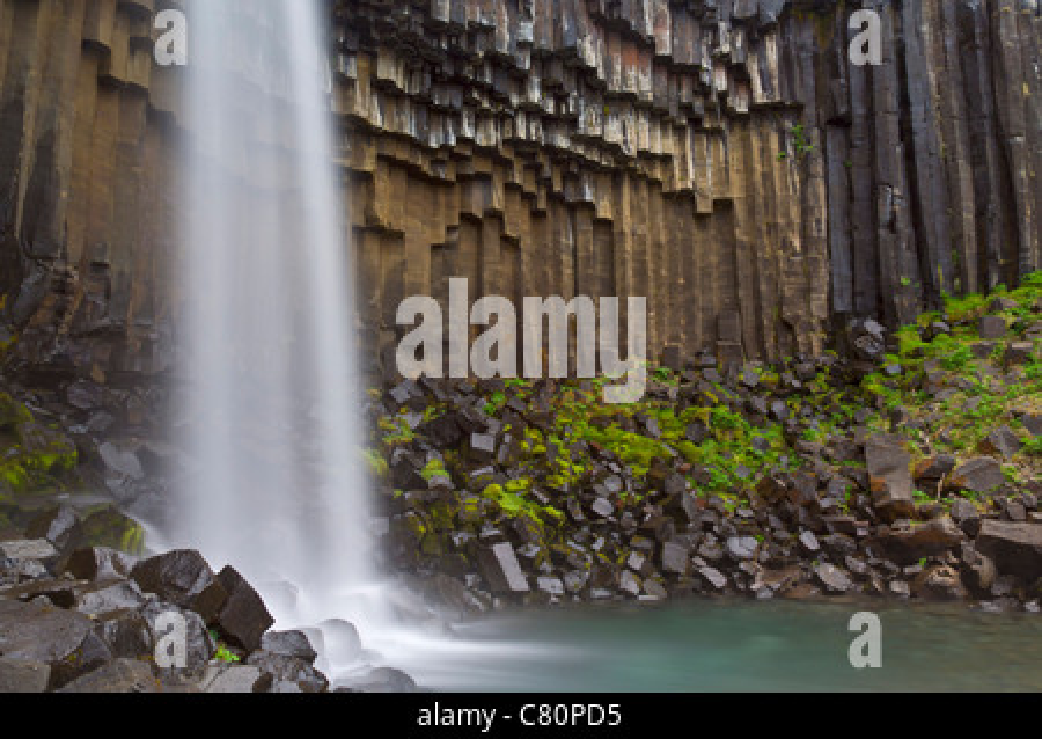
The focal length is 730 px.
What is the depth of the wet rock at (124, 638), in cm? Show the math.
Endpoints: (97, 633), (151, 633)
True span ≈ 31.7 cm
Span in pixels = 151 − 97 = 54 px
Distance from the camera = focal length × true span / span in pixels = 730 × 31.7 / 54 = 428.5 cm
